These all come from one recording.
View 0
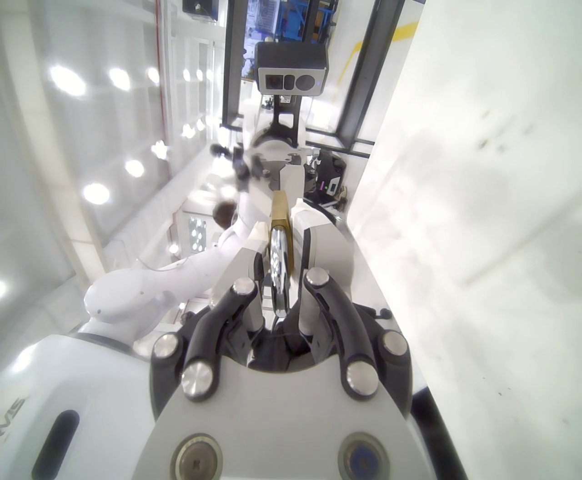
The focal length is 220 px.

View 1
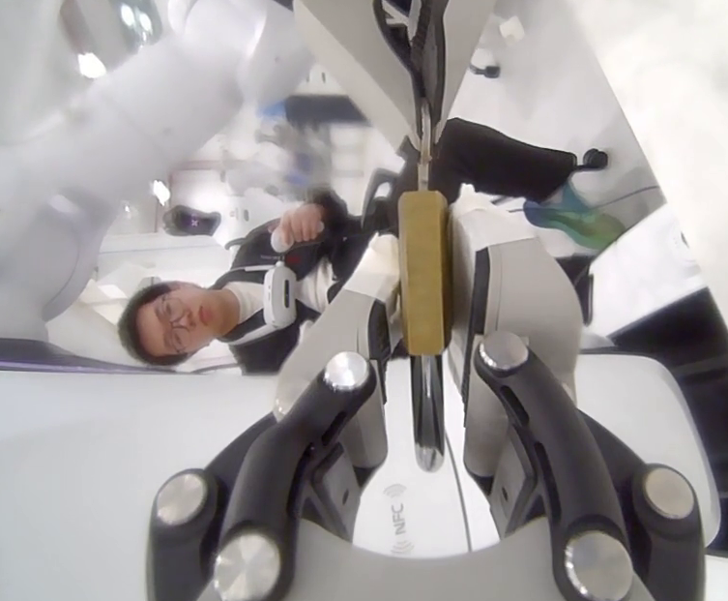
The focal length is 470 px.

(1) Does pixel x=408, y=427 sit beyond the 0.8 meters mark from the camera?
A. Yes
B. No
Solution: B
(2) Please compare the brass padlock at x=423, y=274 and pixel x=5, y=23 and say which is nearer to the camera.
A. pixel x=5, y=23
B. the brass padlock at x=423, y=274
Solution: B
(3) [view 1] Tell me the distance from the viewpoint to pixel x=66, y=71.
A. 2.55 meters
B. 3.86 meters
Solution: B
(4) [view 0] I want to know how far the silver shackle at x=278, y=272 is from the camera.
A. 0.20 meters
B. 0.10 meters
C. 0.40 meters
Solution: B
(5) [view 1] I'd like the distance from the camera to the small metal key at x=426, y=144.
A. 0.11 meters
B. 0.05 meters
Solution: A
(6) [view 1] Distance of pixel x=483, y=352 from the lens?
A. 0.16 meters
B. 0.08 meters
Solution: B
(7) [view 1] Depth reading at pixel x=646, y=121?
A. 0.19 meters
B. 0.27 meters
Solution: B
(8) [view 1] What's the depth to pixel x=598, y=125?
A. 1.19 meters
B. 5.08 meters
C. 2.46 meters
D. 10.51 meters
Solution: A
